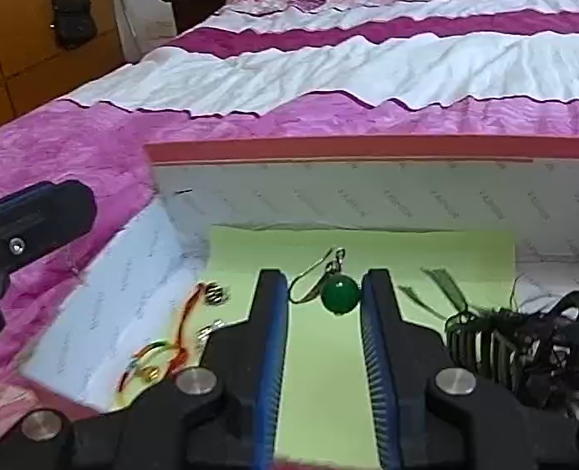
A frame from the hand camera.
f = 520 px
more distant of point (x=104, y=50) / point (x=302, y=83): Point (x=104, y=50)
more distant of point (x=307, y=420) / point (x=141, y=17): Point (x=141, y=17)
more distant of point (x=310, y=238) / point (x=14, y=26): Point (x=14, y=26)
camera depth of point (x=331, y=450): 208 mm
measured distance point (x=302, y=83) to point (x=14, y=26): 1773 mm
